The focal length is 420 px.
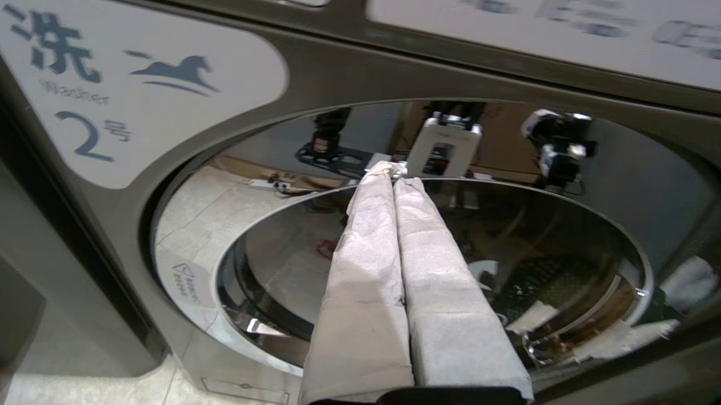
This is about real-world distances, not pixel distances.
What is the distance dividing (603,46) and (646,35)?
2.1 cm

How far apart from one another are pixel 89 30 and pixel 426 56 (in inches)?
6.81

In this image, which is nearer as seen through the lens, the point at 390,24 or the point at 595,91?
the point at 390,24

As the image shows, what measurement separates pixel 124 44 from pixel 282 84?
0.275ft

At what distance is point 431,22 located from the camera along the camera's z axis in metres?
0.21

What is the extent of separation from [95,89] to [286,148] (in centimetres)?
11.4

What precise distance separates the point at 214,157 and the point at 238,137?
2.6 centimetres

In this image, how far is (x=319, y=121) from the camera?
9.88 inches

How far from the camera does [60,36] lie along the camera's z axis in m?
0.21

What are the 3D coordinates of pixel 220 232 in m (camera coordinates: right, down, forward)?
(-0.114, 0.024, 0.335)

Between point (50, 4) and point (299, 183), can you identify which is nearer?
point (50, 4)

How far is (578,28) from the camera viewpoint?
211 mm

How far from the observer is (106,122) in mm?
260

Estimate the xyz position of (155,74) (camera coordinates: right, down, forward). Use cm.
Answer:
(-11.5, -7.2, 23.2)

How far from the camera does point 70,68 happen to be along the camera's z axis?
22.9 centimetres

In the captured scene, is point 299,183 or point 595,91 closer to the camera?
point 595,91

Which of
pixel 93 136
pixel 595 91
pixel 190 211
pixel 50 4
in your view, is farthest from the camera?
pixel 190 211

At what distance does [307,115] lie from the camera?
0.816ft

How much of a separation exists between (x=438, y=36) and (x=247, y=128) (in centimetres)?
12.4

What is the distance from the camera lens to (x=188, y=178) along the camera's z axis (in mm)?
288

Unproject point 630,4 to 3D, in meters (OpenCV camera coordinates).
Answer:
(0.130, -0.096, 0.203)

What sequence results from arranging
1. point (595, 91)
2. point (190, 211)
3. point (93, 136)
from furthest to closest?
point (190, 211) > point (93, 136) > point (595, 91)

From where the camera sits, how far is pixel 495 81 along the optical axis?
232 millimetres
